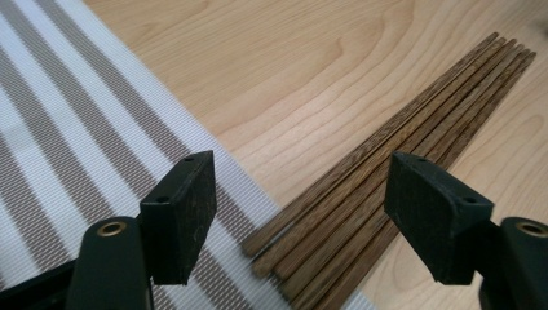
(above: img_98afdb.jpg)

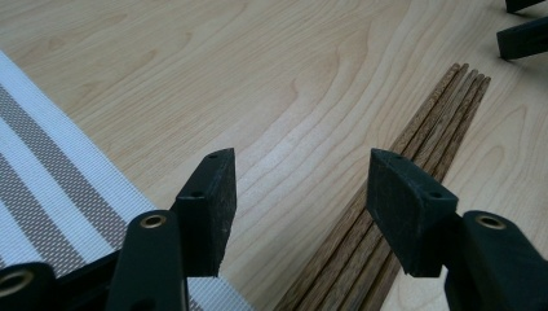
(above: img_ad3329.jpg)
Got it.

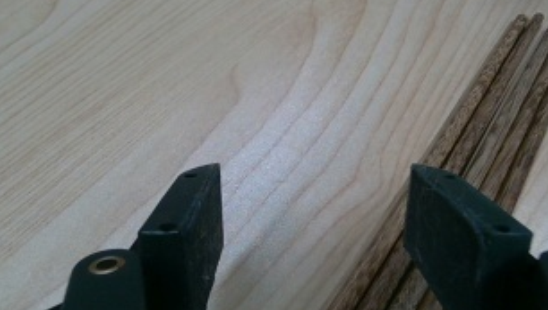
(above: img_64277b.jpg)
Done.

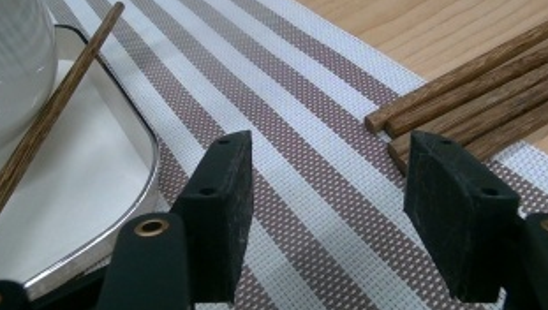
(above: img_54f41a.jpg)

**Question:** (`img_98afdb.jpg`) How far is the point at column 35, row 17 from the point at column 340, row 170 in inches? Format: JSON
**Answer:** {"estimate_in": 9.2}

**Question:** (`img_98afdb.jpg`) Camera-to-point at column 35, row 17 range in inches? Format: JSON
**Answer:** {"estimate_in": 7.7}

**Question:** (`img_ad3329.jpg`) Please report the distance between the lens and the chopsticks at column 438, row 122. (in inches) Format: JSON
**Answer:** {"estimate_in": 7.1}

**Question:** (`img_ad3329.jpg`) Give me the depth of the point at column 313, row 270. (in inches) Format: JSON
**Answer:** {"estimate_in": 5.1}

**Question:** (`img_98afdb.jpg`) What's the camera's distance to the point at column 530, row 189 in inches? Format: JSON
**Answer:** {"estimate_in": 6.0}

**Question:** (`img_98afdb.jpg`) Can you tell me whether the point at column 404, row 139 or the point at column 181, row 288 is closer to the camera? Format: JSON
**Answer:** {"estimate": "point at column 181, row 288"}

